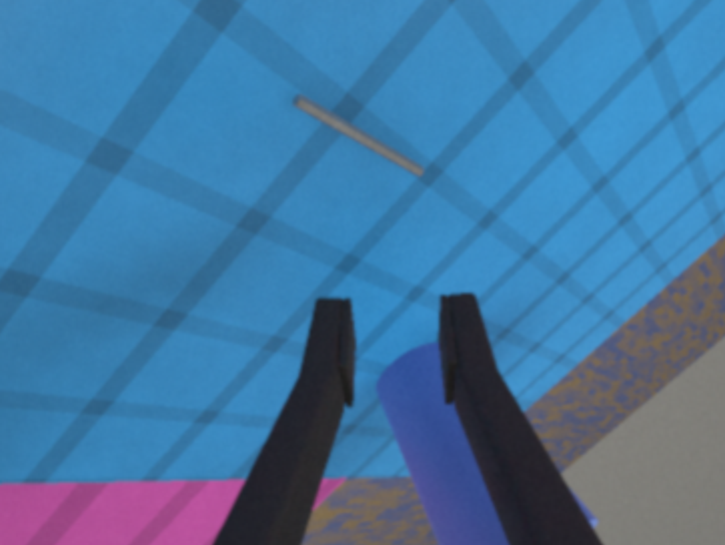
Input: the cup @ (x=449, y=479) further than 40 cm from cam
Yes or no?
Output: No
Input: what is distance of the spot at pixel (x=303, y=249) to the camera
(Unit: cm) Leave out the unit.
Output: 20.4
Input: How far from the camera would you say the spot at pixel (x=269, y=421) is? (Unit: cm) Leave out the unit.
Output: 27.9
